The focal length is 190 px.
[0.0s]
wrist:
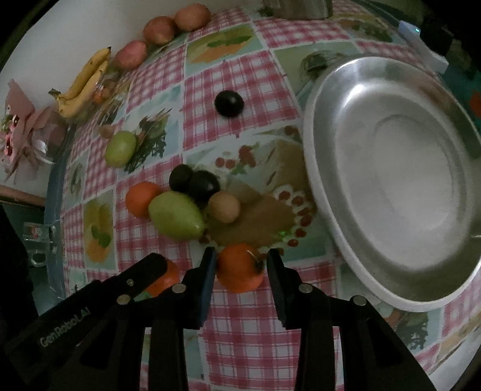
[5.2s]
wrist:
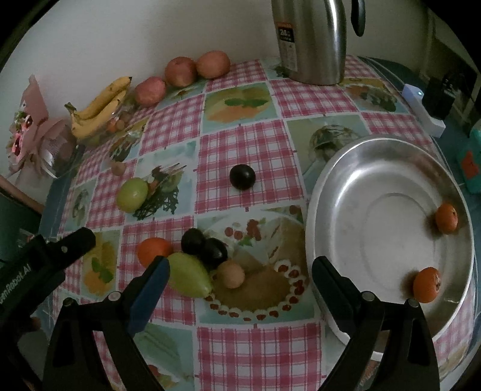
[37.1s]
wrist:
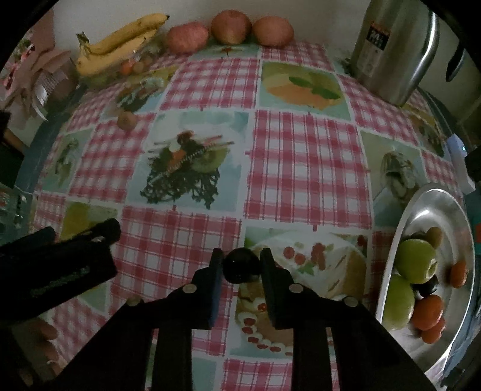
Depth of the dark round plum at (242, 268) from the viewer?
0.118 m
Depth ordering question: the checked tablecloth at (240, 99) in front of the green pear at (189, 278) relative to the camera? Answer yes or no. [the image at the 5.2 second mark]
no
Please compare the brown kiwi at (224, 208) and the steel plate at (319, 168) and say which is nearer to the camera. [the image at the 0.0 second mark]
the steel plate
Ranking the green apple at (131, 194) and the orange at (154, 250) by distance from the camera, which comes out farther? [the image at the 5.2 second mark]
the green apple
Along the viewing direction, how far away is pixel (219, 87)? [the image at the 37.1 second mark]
0.199 m
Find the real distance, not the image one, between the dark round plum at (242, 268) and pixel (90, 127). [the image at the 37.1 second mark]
0.315 m
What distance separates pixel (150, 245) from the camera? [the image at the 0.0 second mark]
0.181 m
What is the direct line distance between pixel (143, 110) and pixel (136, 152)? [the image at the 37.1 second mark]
0.071 m
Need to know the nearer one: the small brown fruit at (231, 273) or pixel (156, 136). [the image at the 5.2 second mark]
the small brown fruit at (231, 273)
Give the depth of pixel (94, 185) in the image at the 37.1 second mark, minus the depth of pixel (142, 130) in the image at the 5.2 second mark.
-0.137 m
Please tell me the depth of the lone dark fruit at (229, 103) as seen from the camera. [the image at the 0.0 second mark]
0.151 m
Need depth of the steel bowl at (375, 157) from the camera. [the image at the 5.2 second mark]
0.163 m
